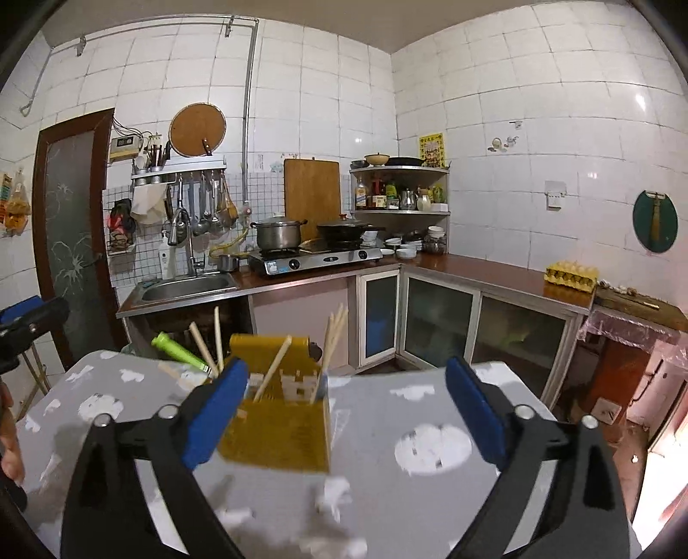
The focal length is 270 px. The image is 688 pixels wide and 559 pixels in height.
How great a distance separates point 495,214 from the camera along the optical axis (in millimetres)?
1538

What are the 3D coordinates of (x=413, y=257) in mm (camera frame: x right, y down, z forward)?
(466, -171, 1759)

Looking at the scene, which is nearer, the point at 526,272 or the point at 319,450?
the point at 319,450

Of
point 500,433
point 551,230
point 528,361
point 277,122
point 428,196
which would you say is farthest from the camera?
point 428,196

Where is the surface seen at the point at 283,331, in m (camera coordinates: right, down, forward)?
(-0.310, 0.244, 1.287)

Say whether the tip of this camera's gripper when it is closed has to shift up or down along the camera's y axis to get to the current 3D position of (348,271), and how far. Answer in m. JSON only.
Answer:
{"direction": "up", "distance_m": 0.097}

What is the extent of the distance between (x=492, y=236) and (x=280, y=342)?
1.715 m

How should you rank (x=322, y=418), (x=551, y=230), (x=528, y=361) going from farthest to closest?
(x=551, y=230), (x=528, y=361), (x=322, y=418)

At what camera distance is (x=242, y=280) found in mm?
1253

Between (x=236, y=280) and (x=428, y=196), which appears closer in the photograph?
(x=236, y=280)

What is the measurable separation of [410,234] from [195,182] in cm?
163.3

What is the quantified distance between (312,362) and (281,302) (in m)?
0.962

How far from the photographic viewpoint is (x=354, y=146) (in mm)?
1901

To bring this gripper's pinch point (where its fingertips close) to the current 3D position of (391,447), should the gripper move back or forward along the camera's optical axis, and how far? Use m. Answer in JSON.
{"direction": "forward", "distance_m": 0.191}

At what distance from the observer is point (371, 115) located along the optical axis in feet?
6.301

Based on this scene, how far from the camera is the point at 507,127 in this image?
1.281m

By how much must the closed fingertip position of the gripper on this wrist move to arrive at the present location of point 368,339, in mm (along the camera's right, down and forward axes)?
(139, 305, 1451)

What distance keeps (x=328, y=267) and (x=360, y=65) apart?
6.123 ft

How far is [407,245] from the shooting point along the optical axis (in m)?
1.863

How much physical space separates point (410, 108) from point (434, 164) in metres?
0.608

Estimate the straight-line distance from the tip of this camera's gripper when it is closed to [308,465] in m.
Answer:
0.250

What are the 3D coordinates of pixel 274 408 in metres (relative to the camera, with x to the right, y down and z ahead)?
(-0.076, 0.135, 0.254)

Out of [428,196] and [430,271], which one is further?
[428,196]

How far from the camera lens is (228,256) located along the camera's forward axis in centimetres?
144.7

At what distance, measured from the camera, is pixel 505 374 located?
1.490 feet

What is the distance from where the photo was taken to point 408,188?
6.418 feet

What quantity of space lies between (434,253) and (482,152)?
2.772 feet
